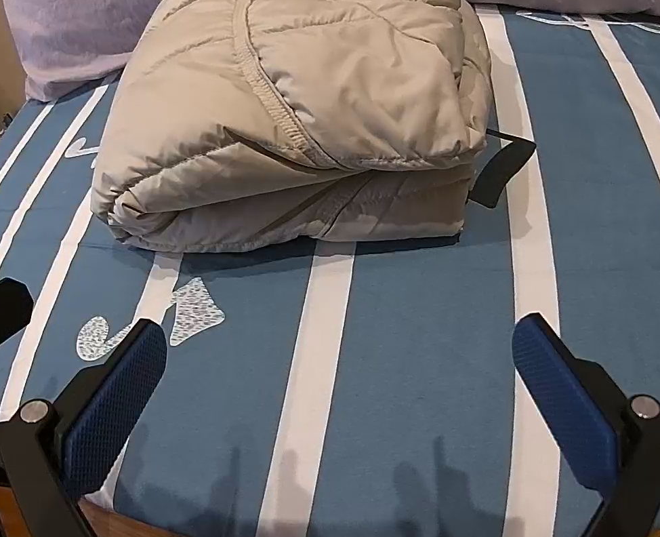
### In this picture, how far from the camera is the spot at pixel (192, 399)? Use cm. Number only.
24.7

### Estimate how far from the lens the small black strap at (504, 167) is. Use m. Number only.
0.279

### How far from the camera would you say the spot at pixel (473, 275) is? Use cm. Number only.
24.7

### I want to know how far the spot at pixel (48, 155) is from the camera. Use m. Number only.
0.447

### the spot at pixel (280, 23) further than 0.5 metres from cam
No.

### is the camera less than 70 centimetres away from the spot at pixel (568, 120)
Yes.

